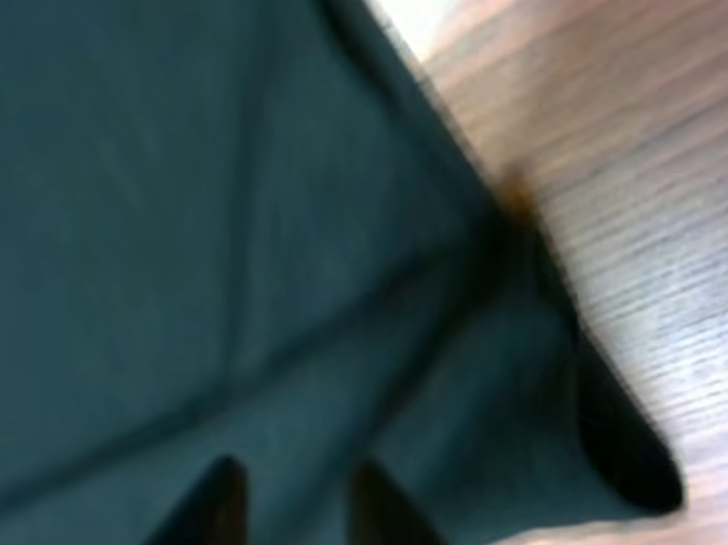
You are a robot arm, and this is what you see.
**Question:** In this picture, how far from the camera is pixel <563, 473>? Report lengths in inches. Tell me briefly.
**Answer:** About 7.7 inches from the camera.

**Question:** Pixel <90, 335> is how far from the camera? Report lengths in inches. Tell me briefly.
**Answer:** 8.7 inches from the camera.

**Question:** How far into the scene is pixel <425, 369>, counting from the camera? Report lengths in inches. Tell me briefly.
**Answer:** Roughly 7.5 inches from the viewpoint.

**Question:** For this image, determine the depth of pixel <28, 192>. Report lengths in inches. Tell me briefly.
**Answer:** Looks like 7.7 inches.

**Question:** So is pixel <712, 190> further from the camera than 3 inches, would you say? (Y/N)
**Answer:** Y.

**Question:** How far does the camera sit from pixel <512, 305>? Report lengths in inches. Tell me briefly.
**Answer:** Close to 6.8 inches.

